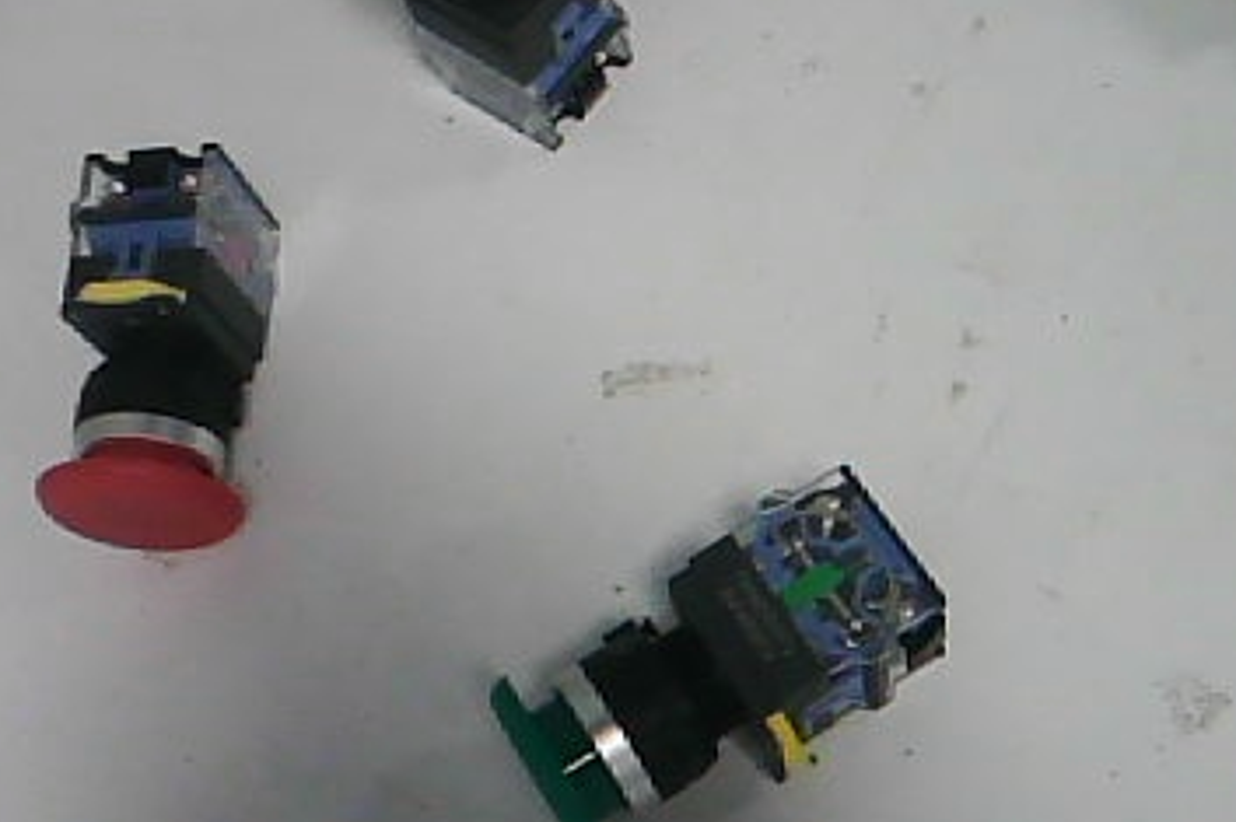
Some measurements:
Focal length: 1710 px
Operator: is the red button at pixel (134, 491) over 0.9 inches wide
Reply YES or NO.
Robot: YES
